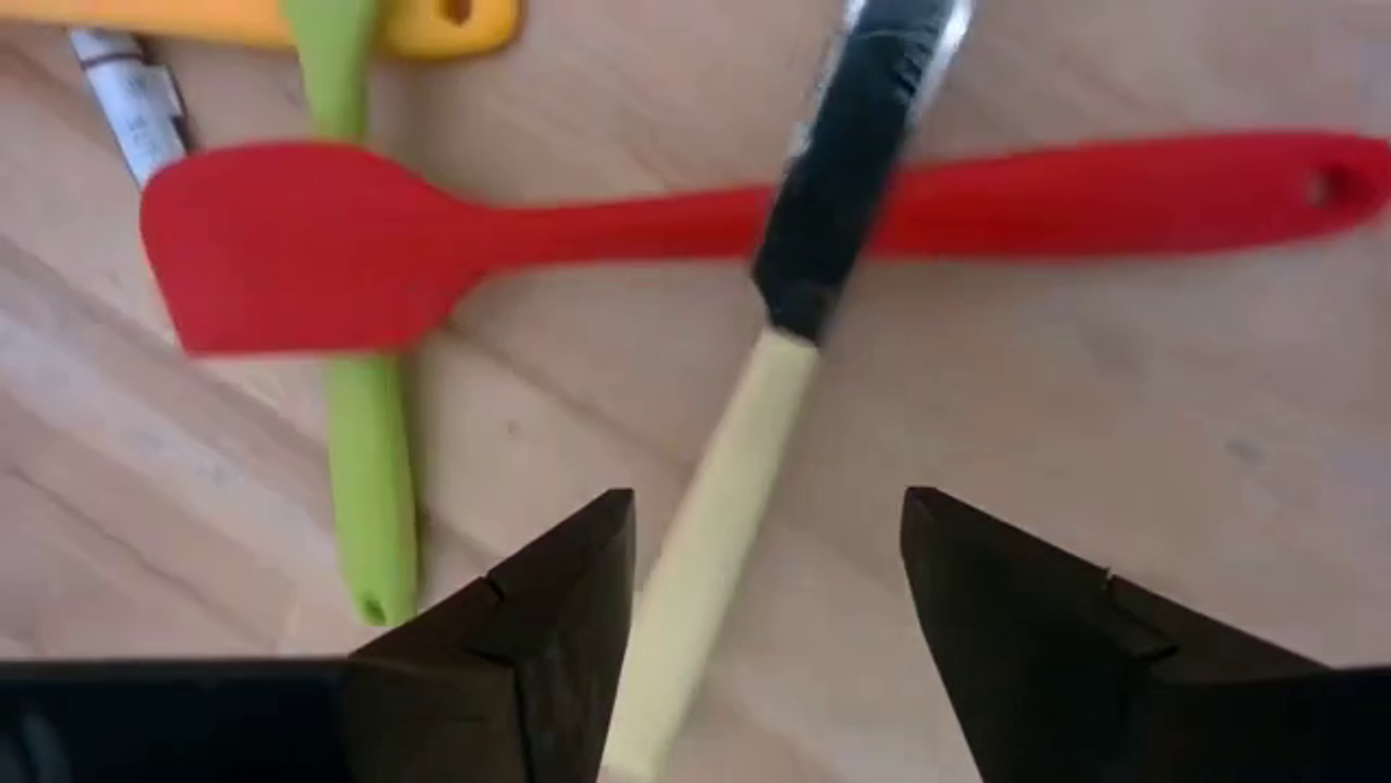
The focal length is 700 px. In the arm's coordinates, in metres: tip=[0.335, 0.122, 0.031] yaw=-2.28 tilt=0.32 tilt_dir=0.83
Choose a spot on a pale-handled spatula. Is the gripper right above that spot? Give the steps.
Pale-handled spatula: at (729, 466)
Spot straight below the gripper: (806, 431)
Error right in the picture ≈ -0.012 m
Error up in the picture ≈ -0.004 m
Picture right, in the arm's axes = (cos(yaw), sin(yaw)) = (cos(-2.28), sin(-2.28)) = (-0.651, -0.759)
Picture up, in the arm's axes = (-sin(yaw), cos(yaw)) = (0.759, -0.651)
Move = error right × picture right + error up × picture up = -0.012 × (-0.651, -0.759) + (-0.004) × (0.759, -0.651) = (0.005, 0.012) m
Goal = tip + move = (0.335, 0.122) + (0.005, 0.012) = (0.340, 0.134) m
Distance to move = √(0.005² + 0.012²) = 0.013 m
Lined up (within 0.02 m)? 0.013 < 0.02, so yes
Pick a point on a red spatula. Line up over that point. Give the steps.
Red spatula: at (546, 227)
Spot straight below the gripper: (806, 431)
Error right in the picture ≈ -0.046 m
Error up in the picture ≈ 0.040 m
Picture right, in the arm's axes = (cos(yaw), sin(yaw)) = (cos(-2.28), sin(-2.28)) = (-0.651, -0.759)
Picture up, in the arm's axes = (-sin(yaw), cos(yaw)) = (0.759, -0.651)
Move = error right × picture right + error up × picture up = -0.046 × (-0.651, -0.759) + 0.040 × (0.759, -0.651) = (0.060, 0.009) m
Goal = tip + move = (0.335, 0.122) + (0.060, 0.009) = (0.395, 0.131) m
Distance to move = √(0.060² + 0.009²) = 0.061 m
Lined up before the move (within 0.02 m)? 0.061 ≥ 0.02, so no
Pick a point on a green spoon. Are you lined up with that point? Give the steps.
Green spoon: at (359, 392)
Spot straight below the gripper: (806, 431)
Error right in the picture ≈ -0.093 m
Error up in the picture ≈ 0.003 m
Picture right, in the arm's axes = (cos(yaw), sin(yaw)) = (cos(-2.28), sin(-2.28)) = (-0.651, -0.759)
Picture up, in the arm's axes = (-sin(yaw), cos(yaw)) = (0.759, -0.651)
Move = error right × picture right + error up × picture up = -0.093 × (-0.651, -0.759) + 0.003 × (0.759, -0.651) = (0.063, 0.069) m
Goal = tip + move = (0.335, 0.122) + (0.063, 0.069) = (0.398, 0.191) m
Distance to move = √(0.063² + 0.069²) = 0.093 m
Lined up (within 0.02 m)? 0.093 ≥ 0.02, so no
